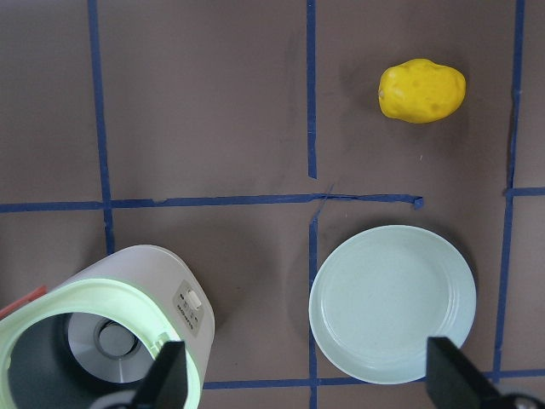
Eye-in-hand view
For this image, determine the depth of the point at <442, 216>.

47.5 cm.

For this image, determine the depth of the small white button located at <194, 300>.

41.4 cm.

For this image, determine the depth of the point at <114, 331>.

42.1 cm.

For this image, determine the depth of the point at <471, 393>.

11.3 cm.

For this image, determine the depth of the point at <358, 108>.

45.4 cm.

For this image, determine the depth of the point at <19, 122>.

45.1 cm.

